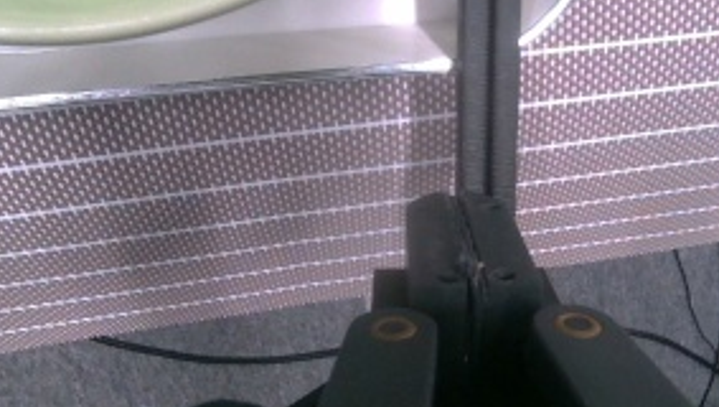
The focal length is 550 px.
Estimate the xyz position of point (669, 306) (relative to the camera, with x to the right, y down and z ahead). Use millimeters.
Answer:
(564, 188, 963)

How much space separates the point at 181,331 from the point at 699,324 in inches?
36.05

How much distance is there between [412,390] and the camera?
6.0cm

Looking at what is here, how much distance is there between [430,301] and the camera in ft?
0.257

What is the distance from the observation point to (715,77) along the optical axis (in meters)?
0.134

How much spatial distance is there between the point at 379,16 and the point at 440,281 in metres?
0.066

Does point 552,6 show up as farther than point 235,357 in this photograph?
No

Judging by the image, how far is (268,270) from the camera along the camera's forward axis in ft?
0.553

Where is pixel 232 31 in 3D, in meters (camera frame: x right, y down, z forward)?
(-0.026, -0.036, 0.118)

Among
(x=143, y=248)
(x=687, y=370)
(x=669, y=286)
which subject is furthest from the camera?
(x=687, y=370)

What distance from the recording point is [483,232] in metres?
0.090

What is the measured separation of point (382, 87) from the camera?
0.421 feet

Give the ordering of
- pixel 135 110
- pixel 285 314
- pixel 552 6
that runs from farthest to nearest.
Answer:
pixel 285 314
pixel 135 110
pixel 552 6

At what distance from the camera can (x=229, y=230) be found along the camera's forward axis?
151mm

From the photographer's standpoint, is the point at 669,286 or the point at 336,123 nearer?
the point at 336,123

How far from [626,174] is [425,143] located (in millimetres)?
61

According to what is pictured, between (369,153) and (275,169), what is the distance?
0.023m

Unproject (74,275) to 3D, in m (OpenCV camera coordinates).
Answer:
(-0.078, 0.020, 0.157)

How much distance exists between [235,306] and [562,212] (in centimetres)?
10.7

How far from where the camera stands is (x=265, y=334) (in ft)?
2.943

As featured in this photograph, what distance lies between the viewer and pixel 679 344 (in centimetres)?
99.2

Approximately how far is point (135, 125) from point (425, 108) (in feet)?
0.218
